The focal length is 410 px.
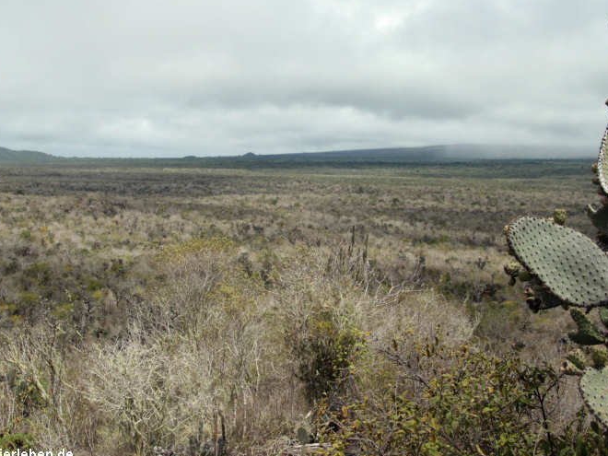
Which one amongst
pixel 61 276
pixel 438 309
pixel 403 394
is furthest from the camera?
pixel 61 276

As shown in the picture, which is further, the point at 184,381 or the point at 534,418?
the point at 184,381

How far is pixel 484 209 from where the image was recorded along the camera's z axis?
1534 inches

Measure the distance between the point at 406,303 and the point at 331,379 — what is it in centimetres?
403

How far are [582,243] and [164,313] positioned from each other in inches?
289

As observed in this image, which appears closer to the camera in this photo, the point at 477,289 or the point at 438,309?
the point at 438,309

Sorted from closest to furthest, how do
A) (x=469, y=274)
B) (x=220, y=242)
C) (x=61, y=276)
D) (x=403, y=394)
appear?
(x=403, y=394)
(x=220, y=242)
(x=61, y=276)
(x=469, y=274)

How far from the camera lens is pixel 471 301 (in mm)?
13572

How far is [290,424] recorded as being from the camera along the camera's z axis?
5.29 meters

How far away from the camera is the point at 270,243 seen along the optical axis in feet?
70.0

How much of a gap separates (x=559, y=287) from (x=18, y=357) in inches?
264

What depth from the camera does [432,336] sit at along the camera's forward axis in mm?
6987

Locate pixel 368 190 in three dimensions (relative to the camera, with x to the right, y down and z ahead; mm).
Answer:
(9105, -5397, 58028)

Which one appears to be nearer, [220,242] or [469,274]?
[220,242]

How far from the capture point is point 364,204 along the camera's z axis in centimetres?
4207

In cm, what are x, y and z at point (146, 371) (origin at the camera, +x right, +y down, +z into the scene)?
(-206, 188, 531)

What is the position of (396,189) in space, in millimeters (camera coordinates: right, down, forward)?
(13600, -5708, 59992)

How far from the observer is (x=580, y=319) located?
96.3 inches

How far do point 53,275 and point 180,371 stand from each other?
1159 cm

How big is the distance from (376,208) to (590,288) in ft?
119

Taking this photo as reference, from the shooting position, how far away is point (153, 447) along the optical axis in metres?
4.69

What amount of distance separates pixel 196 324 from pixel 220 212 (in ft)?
80.1

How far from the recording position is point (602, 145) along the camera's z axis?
2.77 m
